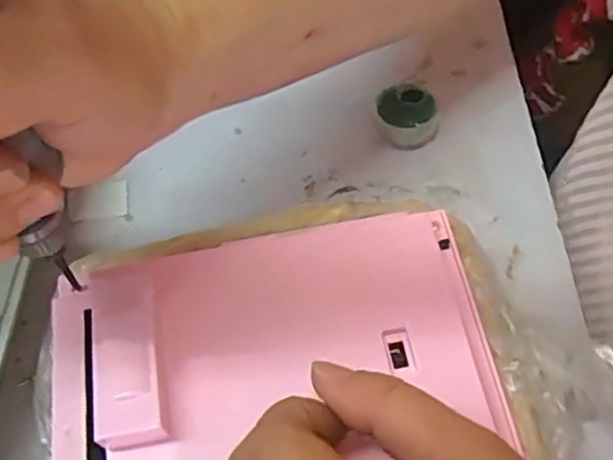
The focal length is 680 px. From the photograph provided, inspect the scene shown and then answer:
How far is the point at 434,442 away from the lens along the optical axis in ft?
0.626

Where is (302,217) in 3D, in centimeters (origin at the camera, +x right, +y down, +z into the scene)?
(-0.2, -0.5, 28.4)

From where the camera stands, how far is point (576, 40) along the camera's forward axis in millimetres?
706

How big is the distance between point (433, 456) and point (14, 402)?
18.9cm

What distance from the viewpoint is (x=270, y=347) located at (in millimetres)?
246

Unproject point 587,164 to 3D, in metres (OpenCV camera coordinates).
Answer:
(0.145, -0.034, 0.353)

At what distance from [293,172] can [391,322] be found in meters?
0.123

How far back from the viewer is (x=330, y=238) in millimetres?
267

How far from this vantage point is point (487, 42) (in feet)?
1.248

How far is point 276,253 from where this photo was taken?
0.264m

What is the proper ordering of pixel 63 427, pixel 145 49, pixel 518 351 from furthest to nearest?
pixel 518 351 → pixel 63 427 → pixel 145 49

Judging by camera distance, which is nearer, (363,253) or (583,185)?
(363,253)

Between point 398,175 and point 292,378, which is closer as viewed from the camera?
point 292,378

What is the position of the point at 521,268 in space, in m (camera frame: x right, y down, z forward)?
(0.100, 0.018, 0.317)

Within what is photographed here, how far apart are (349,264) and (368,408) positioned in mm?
70

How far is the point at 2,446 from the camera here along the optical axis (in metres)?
0.281

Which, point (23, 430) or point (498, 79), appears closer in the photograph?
point (23, 430)

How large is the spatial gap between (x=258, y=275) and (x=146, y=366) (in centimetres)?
5.6

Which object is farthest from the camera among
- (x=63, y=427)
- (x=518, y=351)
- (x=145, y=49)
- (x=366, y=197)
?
(x=366, y=197)

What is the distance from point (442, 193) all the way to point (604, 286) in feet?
0.307

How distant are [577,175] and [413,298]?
0.152 meters

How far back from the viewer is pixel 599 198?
1.139 ft

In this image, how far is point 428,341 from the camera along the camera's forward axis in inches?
9.69
